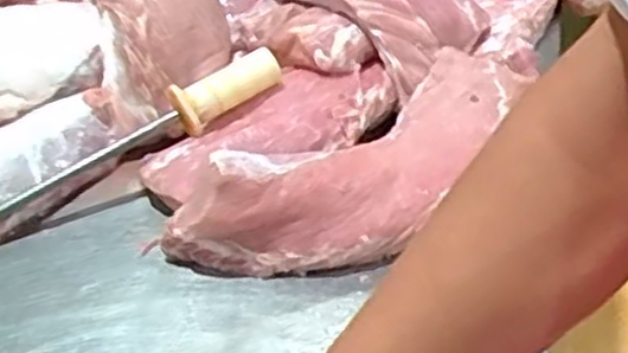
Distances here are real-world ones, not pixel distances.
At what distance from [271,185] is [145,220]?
0.151 meters

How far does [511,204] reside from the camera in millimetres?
328

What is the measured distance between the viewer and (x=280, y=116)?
780 millimetres

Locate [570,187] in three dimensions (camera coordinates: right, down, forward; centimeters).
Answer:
(9.6, 0.4, 32.6)

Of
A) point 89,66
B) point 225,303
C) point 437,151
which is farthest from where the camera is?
point 89,66

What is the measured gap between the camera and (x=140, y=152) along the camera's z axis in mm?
817

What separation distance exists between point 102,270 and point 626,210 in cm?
47.7

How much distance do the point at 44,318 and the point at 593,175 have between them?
1.527ft

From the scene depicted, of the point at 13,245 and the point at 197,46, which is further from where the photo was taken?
the point at 197,46

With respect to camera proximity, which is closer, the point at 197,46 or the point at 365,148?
the point at 365,148

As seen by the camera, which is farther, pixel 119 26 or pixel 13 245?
pixel 119 26

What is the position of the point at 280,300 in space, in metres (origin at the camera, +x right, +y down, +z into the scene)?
(-0.026, 0.097, 0.667)

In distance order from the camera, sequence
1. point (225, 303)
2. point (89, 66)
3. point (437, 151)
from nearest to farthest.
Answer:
1. point (225, 303)
2. point (437, 151)
3. point (89, 66)

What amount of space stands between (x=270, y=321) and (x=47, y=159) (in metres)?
0.274

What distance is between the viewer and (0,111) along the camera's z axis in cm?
79.5

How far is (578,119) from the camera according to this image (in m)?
0.324

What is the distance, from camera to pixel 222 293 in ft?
2.211

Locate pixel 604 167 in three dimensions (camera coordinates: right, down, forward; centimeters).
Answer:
(10.9, -0.3, 32.5)

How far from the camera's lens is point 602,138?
1.061 feet

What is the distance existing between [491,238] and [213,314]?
1.204ft

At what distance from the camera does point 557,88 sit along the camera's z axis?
0.330m

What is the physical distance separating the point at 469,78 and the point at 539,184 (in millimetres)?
486

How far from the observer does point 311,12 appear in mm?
864
